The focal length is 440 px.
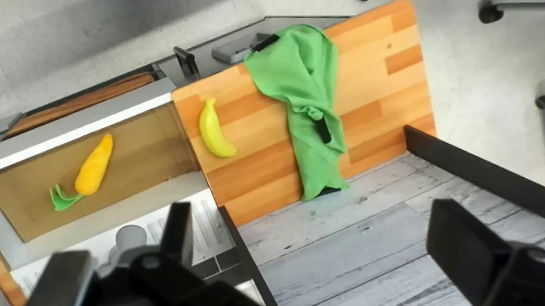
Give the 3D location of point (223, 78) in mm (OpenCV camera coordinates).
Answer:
(-71, -108, 633)

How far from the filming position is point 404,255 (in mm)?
550

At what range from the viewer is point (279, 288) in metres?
0.564

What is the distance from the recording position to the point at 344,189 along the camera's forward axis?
28.08 inches

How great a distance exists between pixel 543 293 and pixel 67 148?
0.701 m

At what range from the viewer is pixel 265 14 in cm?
122.1

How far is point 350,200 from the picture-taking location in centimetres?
68.2

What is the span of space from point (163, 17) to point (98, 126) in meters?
0.582

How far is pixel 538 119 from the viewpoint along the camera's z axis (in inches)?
59.59

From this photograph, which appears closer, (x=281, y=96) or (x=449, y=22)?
(x=281, y=96)

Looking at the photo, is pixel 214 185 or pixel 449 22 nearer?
pixel 214 185

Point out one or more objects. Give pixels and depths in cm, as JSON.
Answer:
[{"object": "sink", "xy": [64, 135], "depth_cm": 65.2}, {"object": "grey panel", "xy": [353, 250], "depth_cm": 58.5}, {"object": "banana", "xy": [214, 129], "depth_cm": 63.6}, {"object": "cloth", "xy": [314, 93], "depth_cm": 65.1}, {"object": "counter", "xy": [253, 175], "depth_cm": 69.1}, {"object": "toy vegetable", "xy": [94, 167], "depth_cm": 68.1}]

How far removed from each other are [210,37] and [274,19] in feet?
0.625

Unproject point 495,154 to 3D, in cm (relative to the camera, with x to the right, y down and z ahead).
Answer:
(73.0, 0.8, 150.6)

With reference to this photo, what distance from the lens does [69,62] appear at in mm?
1115

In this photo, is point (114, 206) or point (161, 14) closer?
point (114, 206)

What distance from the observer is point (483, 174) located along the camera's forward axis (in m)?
0.589

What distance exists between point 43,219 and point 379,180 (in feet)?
1.809
